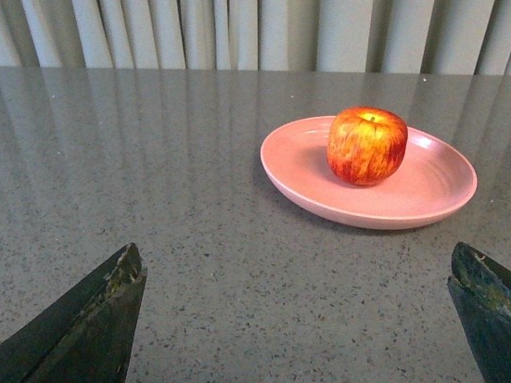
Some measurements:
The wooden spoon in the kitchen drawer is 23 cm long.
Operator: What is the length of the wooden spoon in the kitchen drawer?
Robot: The wooden spoon in the kitchen drawer is 23 cm long.
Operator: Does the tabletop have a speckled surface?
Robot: Yes, the tabletop has a speckled surface.
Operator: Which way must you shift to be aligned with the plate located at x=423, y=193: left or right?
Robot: Right
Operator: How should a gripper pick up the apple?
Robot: It should close gently around the sides of the apple to avoid bruising it.
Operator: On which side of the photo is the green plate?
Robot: The plate is on the right side of the photo, but it is pink rather than green.
